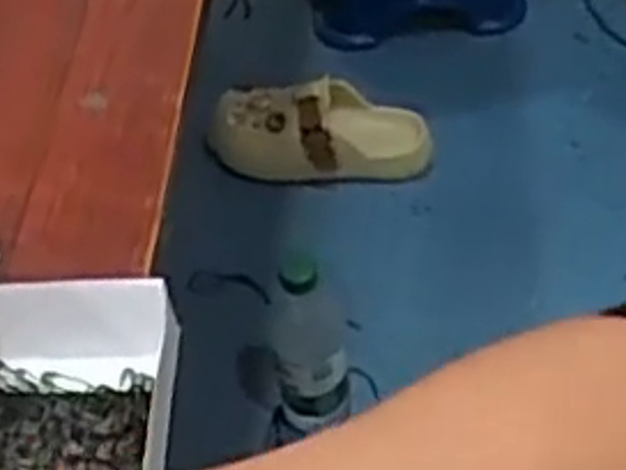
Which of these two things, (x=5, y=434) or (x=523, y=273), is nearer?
(x=5, y=434)

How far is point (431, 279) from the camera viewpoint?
1352 mm

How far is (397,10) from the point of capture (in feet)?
5.078

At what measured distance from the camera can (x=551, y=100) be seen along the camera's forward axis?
4.812ft

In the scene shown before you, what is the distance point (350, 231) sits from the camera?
136.9cm

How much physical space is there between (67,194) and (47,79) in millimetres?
64

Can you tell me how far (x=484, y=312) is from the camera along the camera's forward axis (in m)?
1.334

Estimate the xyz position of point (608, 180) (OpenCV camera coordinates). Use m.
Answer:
(0.322, -0.059, 1.392)

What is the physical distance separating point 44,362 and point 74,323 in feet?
0.062

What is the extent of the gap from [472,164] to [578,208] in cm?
12.9

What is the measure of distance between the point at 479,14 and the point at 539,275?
1.219ft

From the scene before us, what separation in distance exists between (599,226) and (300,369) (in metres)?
0.402

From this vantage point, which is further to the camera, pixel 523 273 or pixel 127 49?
pixel 523 273

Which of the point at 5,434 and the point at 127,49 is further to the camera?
the point at 127,49

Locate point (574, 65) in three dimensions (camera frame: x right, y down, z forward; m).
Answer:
(0.308, -0.200, 1.499)

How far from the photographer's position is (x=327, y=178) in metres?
1.446

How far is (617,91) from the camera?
147.0cm

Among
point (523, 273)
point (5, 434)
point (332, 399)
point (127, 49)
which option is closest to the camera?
point (5, 434)

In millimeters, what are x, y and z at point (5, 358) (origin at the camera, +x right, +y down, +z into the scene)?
(-101, 40, 426)

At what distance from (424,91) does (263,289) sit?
301 millimetres

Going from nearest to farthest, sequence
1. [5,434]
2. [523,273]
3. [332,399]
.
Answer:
[5,434], [332,399], [523,273]

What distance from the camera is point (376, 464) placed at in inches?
10.58

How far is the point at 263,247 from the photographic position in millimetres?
1380
